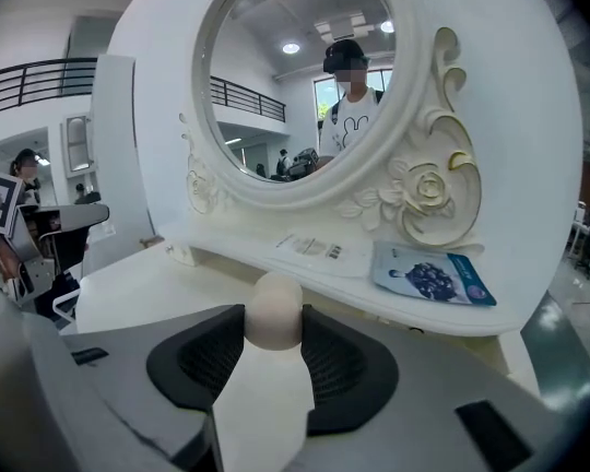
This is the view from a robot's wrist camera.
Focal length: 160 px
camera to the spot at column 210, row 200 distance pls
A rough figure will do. Maybe 40 centimeters.
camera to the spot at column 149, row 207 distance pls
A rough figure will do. Maybe 80 centimeters.
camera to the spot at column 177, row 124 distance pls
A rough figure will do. Maybe 36 centimeters.
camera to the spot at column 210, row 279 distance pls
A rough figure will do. Maybe 33 centimeters.
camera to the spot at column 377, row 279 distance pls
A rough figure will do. Maybe 18 centimeters.
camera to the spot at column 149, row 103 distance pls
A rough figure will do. Maybe 43 centimeters.
